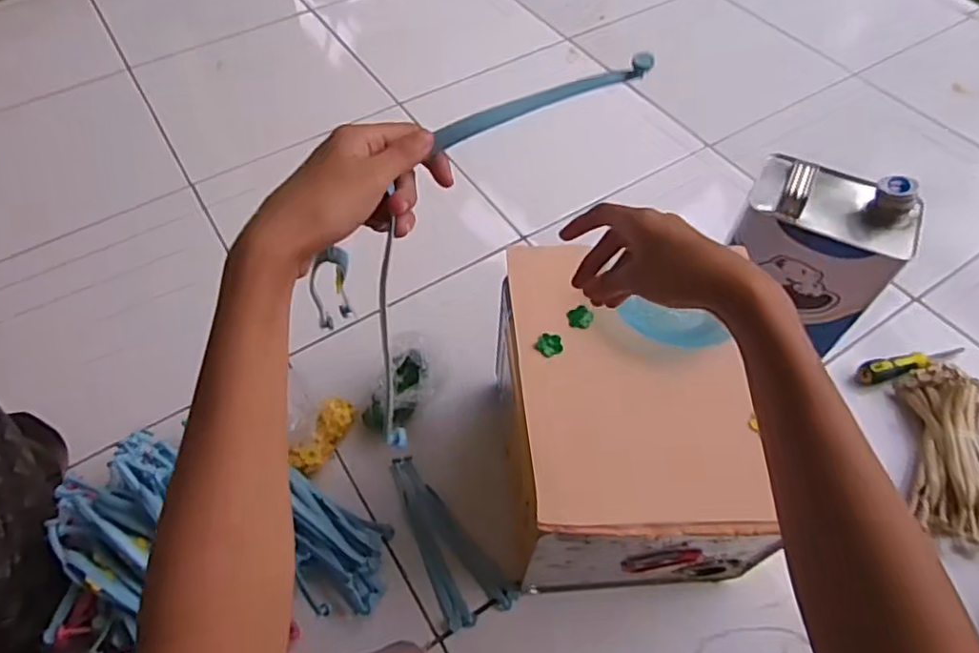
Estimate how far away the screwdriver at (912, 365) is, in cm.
80.5
